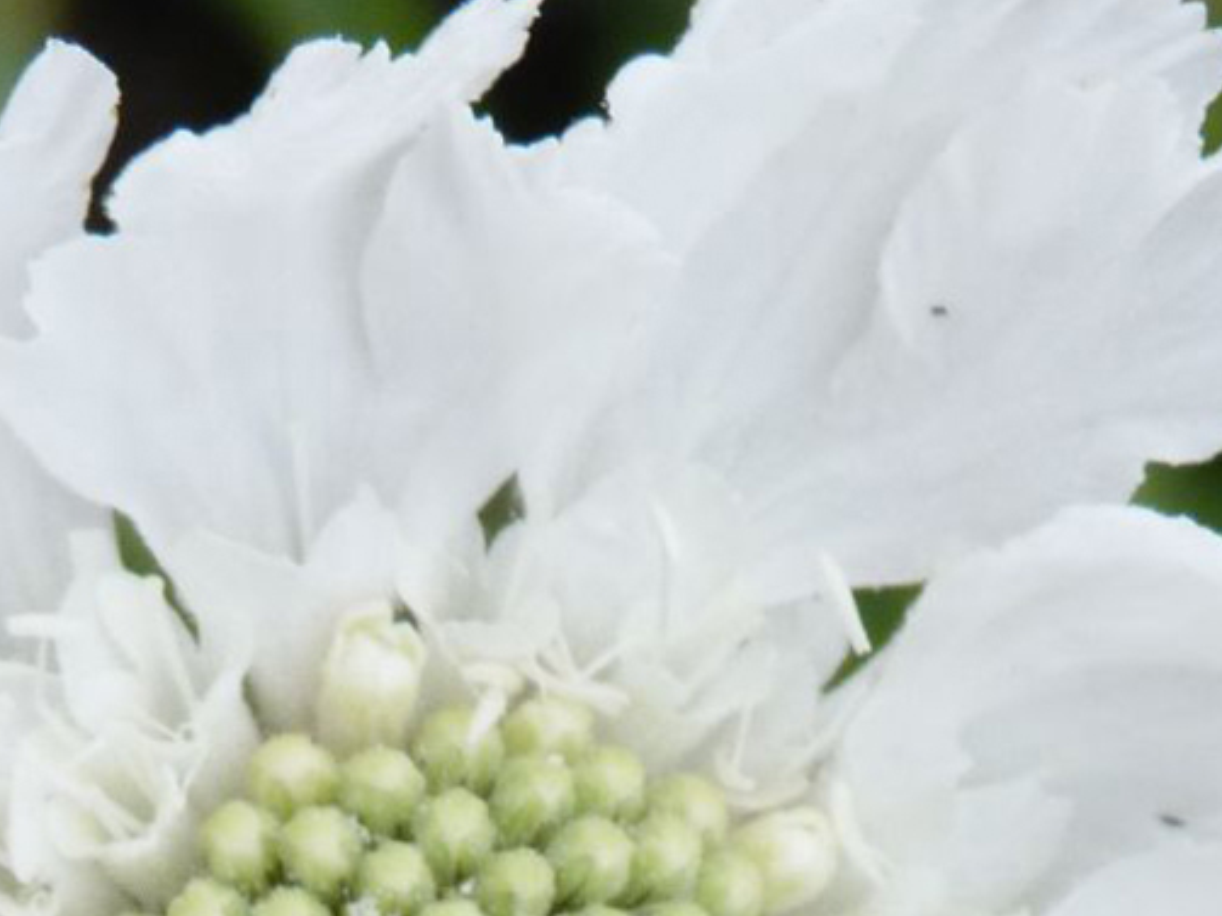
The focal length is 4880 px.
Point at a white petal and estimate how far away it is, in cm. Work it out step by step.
Pixel: (326, 309)
Edge pixels: (30, 440), (603, 202)
Span in pixels = sqrt((603 - 30)^2 + (440 - 202)^2) = 620 px
Real span ≈ 1.9 cm
Depth = focal length * real span / span in pixels = 4880 * 1.9 / 620 = 15.0 cm
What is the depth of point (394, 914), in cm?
15.9
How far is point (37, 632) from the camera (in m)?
0.156
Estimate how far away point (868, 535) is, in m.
0.160
